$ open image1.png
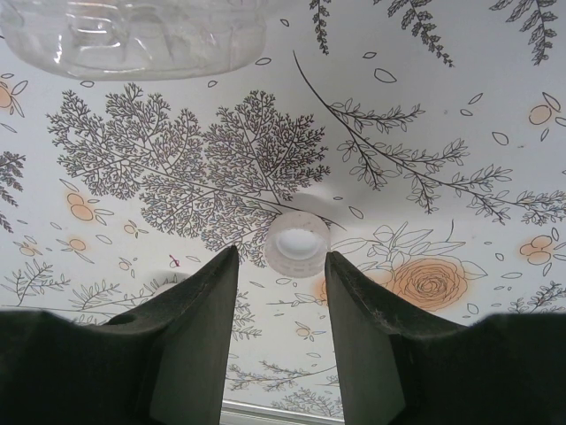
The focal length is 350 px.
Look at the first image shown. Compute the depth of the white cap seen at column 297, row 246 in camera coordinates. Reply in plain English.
I'd say 162 mm.
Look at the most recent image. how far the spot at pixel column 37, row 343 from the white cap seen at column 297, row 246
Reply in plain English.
Approximately 132 mm.
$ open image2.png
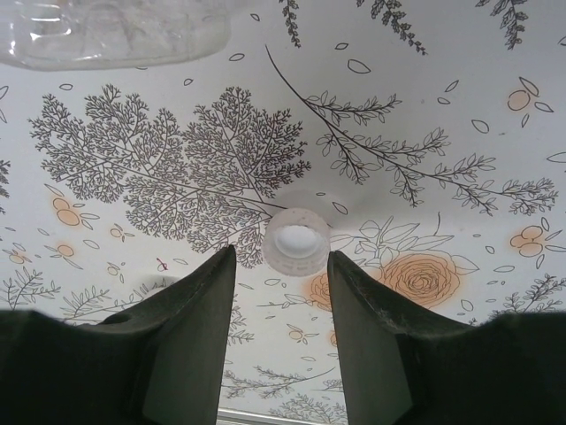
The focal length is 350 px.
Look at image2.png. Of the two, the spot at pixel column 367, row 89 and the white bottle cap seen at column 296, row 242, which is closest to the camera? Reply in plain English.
The closer one is the spot at pixel column 367, row 89.
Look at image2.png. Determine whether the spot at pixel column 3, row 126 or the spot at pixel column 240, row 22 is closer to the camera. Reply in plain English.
It's the spot at pixel column 240, row 22.
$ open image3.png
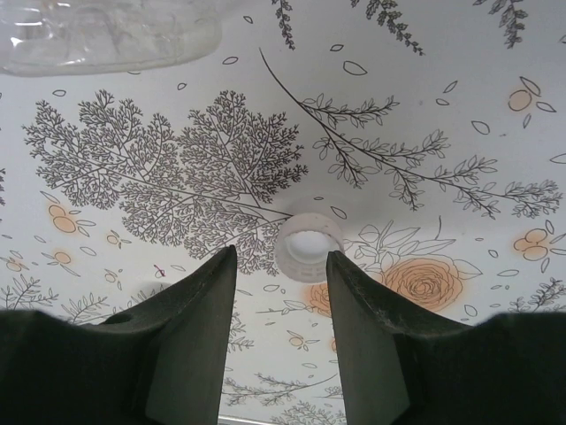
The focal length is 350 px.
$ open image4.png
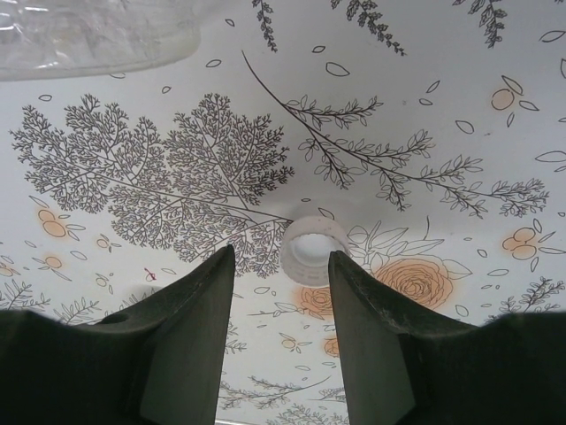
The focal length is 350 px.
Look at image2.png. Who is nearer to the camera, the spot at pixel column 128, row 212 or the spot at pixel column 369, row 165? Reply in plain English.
I'd say the spot at pixel column 369, row 165.
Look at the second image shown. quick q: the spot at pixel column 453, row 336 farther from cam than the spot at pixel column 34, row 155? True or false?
False
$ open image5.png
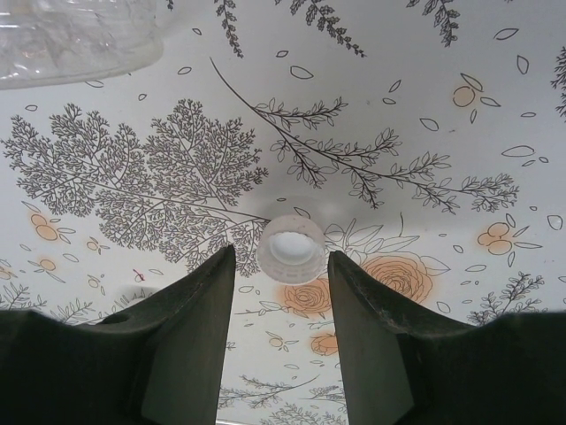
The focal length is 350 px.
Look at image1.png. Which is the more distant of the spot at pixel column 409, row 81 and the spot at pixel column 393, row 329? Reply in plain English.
That would be the spot at pixel column 409, row 81.
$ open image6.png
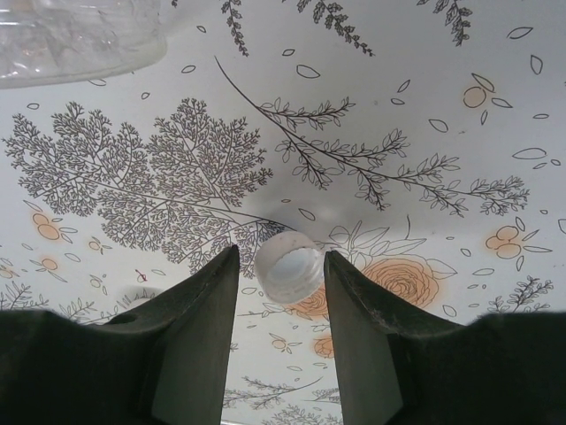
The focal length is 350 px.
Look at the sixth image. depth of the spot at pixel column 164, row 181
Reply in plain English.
That's 154 mm.
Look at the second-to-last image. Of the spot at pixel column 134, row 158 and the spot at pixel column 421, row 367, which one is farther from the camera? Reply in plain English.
The more distant is the spot at pixel column 134, row 158.
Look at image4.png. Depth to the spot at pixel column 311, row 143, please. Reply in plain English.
It's roughly 136 mm from the lens.
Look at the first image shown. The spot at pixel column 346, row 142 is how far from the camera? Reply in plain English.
The spot at pixel column 346, row 142 sits about 139 mm away.
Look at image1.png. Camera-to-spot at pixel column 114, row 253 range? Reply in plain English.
It's about 188 mm away.
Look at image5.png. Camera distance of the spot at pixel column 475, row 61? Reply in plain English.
117 mm, roughly.
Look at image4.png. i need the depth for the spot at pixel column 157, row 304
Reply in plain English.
86 mm from the camera.
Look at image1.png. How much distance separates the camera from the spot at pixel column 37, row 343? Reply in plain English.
Somewhere near 34 mm.
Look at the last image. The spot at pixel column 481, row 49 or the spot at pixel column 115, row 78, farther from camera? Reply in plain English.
The spot at pixel column 115, row 78 is more distant.
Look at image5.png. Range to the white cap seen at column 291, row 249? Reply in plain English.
That's 150 mm.
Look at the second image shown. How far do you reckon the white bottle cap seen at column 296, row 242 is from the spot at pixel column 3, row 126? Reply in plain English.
That's roughly 137 mm.
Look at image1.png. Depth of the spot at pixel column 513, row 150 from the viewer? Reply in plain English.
It's roughly 134 mm from the lens.
